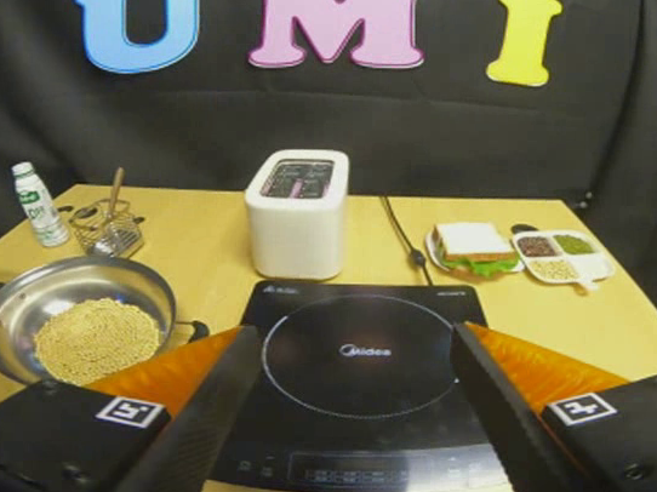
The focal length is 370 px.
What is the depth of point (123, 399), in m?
0.068
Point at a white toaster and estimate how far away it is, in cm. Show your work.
Location: (297, 213)
Endpoints: (247, 210), (344, 216)
Size in the image = √((344 - 247)² + (216 - 210)²) = 97 px
True size ≈ 11.5 cm
Distance = focal length × true size / size in the image = 370 × 11.5 / 97 = 43.9 cm
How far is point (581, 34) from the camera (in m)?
0.632
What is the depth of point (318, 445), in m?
0.234
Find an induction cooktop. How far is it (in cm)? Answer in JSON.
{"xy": [353, 373], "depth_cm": 31.0}
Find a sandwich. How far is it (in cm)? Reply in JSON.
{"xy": [472, 246], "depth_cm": 49.6}
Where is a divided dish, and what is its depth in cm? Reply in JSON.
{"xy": [561, 257], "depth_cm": 51.1}
